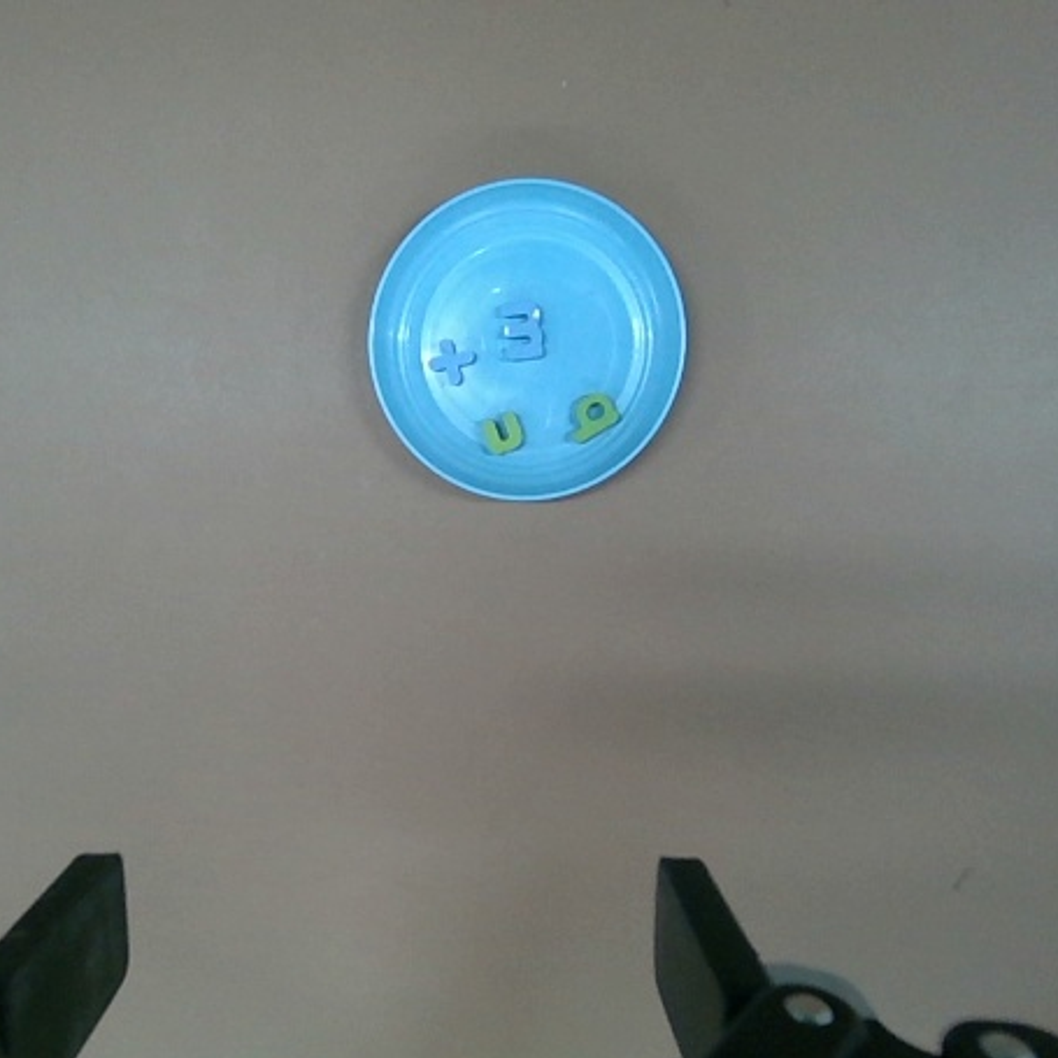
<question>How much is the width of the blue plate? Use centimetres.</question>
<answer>~19.9 centimeters.</answer>
